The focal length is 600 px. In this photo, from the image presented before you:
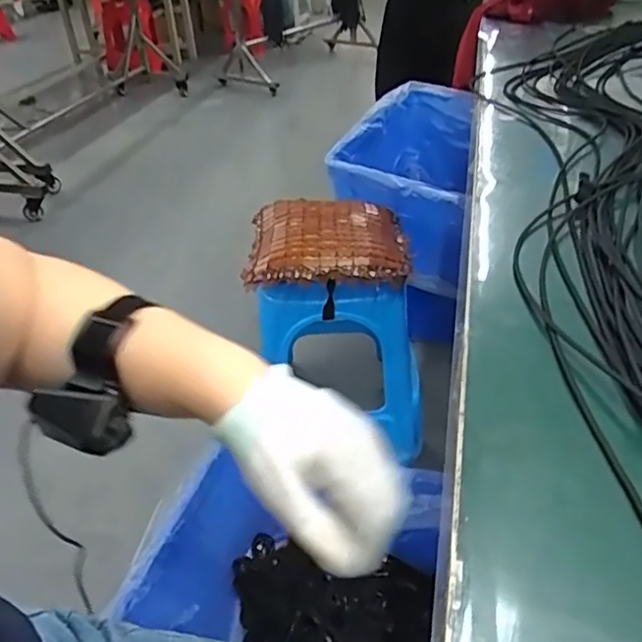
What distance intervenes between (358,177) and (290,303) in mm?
352

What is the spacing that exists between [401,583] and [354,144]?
0.891 meters

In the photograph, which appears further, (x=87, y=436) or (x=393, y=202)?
(x=393, y=202)

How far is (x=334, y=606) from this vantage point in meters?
0.993

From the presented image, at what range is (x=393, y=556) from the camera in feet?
3.555

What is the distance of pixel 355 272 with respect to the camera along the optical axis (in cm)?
104.0

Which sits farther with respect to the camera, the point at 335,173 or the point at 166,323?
the point at 335,173

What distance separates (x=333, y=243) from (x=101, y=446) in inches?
29.63

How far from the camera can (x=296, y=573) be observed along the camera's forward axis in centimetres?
104.0

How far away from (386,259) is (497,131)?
0.276 metres

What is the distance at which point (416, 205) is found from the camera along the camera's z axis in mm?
1213

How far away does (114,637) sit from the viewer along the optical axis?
45.9 centimetres

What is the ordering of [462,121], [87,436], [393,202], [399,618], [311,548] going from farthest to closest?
[462,121] > [393,202] > [399,618] > [87,436] > [311,548]

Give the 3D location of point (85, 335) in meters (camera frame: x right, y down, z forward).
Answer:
(-0.145, 0.009, 0.374)

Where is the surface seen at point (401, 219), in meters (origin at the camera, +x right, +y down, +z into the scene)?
(0.170, -0.213, 1.260)

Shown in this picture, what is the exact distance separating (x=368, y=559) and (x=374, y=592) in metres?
0.804

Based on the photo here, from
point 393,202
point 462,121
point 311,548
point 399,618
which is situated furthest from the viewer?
point 462,121

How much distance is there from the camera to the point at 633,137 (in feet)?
2.462

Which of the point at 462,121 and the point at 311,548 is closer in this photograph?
the point at 311,548

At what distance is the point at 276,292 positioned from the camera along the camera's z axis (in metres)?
1.052

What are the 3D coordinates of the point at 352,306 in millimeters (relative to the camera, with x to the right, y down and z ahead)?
(57, -26, 1078)

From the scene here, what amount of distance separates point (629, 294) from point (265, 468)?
1.087ft

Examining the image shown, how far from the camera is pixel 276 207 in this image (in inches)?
46.72
